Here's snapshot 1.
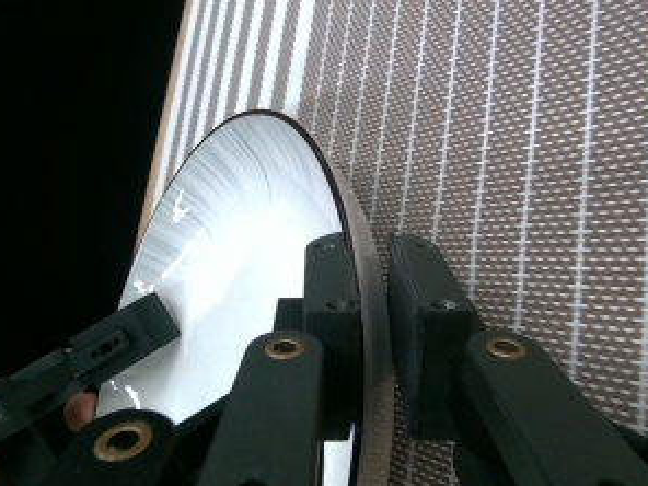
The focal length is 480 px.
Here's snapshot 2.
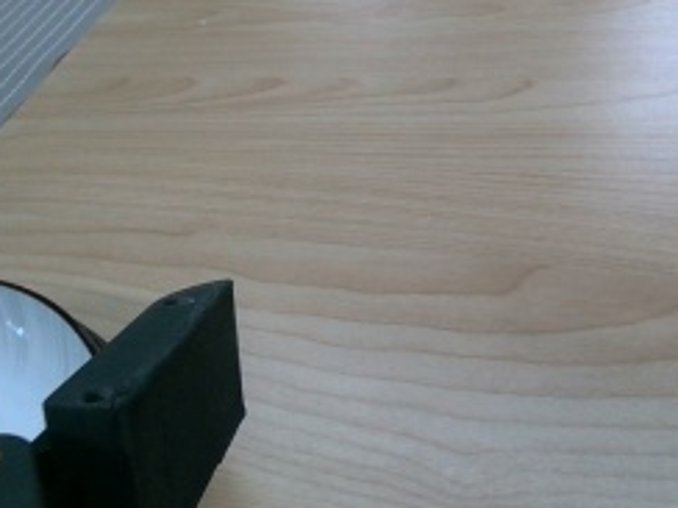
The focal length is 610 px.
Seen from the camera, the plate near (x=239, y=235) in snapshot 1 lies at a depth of 7.7 inches.
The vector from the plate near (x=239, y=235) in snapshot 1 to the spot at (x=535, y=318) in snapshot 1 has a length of 4.9 inches.
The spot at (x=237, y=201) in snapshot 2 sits 9.9 inches from the camera.
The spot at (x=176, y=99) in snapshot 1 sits 12.2 inches from the camera.
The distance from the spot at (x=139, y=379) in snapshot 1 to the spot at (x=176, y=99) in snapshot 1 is 7.1 inches.
